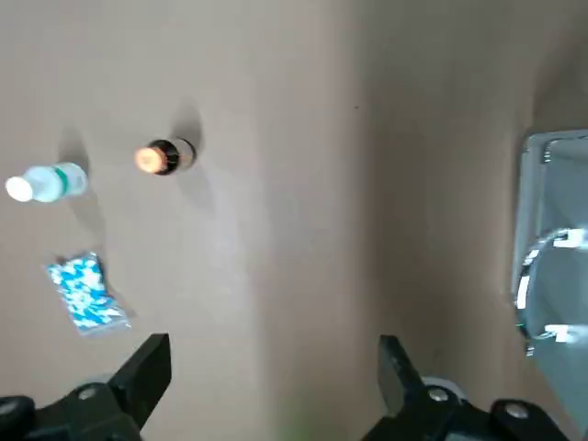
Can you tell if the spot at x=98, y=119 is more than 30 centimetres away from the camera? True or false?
True
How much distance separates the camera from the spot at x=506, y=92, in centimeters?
46.0 centimetres
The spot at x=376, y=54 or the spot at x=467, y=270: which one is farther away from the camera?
The spot at x=467, y=270
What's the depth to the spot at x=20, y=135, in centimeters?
50.9 centimetres
